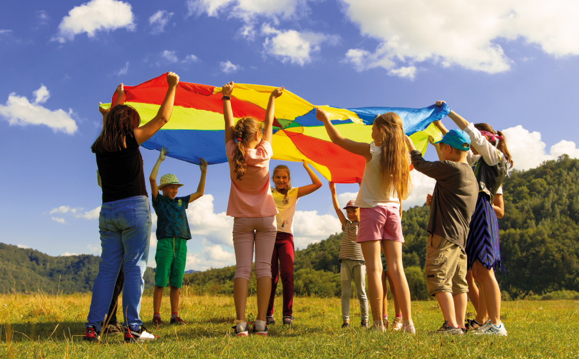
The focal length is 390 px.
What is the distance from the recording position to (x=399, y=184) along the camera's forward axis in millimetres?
3221

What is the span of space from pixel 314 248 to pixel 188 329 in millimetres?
33453

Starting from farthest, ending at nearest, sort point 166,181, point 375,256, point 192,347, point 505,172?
point 166,181
point 505,172
point 375,256
point 192,347

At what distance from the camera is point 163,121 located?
3.10 m

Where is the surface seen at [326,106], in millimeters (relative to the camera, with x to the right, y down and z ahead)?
(469, -926, 4938)

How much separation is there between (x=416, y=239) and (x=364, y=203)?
140ft

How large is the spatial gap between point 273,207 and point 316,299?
7.20m

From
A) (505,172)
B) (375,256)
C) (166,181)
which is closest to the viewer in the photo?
(375,256)

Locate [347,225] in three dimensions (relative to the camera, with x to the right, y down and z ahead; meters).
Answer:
(0.75, 0.60, 5.09)

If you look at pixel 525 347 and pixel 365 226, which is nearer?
pixel 525 347

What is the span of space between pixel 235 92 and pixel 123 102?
1329mm

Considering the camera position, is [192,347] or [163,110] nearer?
[192,347]

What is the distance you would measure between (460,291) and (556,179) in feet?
260

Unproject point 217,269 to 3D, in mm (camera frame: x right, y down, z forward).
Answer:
(-5540, 6981, 30062)

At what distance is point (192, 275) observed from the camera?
30344 millimetres

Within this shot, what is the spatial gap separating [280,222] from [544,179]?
7619cm

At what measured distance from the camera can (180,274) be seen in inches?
181

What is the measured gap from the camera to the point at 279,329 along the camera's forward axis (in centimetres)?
380

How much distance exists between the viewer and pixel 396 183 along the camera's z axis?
10.6ft

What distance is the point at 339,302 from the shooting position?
8625 mm

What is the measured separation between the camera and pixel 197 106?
5016 millimetres

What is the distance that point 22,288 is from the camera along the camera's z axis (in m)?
7.39

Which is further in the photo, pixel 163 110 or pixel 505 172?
pixel 505 172
